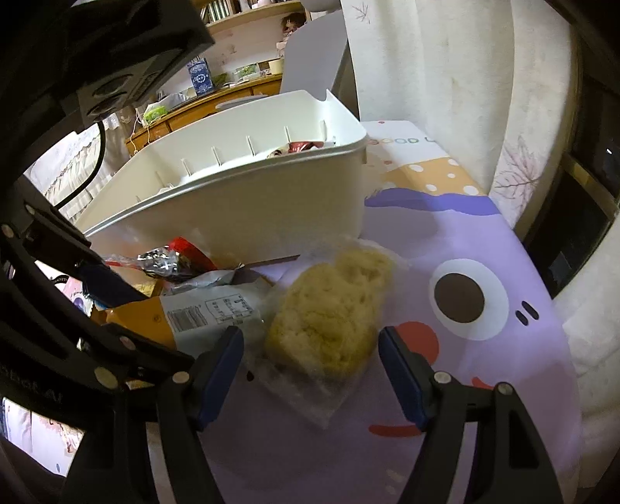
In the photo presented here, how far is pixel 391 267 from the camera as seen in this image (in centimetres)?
13.5

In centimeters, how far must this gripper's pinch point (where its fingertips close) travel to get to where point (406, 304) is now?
6.6

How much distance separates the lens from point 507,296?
13.1cm

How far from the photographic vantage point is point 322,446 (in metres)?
0.102

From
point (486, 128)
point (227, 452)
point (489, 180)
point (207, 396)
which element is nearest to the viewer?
point (207, 396)

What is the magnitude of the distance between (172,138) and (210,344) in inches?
13.88

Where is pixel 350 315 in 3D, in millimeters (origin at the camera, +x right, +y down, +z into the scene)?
(20, 25, 118)

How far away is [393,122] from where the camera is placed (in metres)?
0.363

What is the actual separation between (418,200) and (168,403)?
0.787 feet

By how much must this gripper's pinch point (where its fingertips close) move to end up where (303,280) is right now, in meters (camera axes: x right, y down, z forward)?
(-0.005, -0.029, 0.004)

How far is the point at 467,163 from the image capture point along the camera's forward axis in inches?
8.83

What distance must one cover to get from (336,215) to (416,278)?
0.236 feet

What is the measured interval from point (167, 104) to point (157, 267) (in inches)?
62.41

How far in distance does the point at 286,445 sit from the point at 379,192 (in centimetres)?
23.0

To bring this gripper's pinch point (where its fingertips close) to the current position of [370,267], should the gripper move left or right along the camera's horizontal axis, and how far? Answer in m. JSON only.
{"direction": "right", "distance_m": 0.033}

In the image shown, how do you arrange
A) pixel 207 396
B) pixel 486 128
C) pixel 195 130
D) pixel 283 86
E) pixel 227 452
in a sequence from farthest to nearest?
pixel 283 86, pixel 195 130, pixel 486 128, pixel 227 452, pixel 207 396

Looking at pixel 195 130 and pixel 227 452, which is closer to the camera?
pixel 227 452

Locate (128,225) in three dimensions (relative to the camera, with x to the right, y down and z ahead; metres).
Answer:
(-0.135, -0.031, 0.135)

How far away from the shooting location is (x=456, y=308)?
137 millimetres

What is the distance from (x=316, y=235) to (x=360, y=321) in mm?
74

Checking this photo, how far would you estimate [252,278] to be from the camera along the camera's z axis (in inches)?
7.00

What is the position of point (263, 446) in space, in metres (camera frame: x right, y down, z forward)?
(-0.027, 0.103, 0.105)

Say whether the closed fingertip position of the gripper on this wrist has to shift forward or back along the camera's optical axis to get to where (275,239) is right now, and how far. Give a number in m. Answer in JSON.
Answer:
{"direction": "forward", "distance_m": 0.037}

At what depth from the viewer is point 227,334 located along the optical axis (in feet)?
0.334

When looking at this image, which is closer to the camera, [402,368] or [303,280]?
[402,368]

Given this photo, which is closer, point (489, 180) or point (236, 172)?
point (236, 172)

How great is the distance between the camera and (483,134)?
0.174 meters
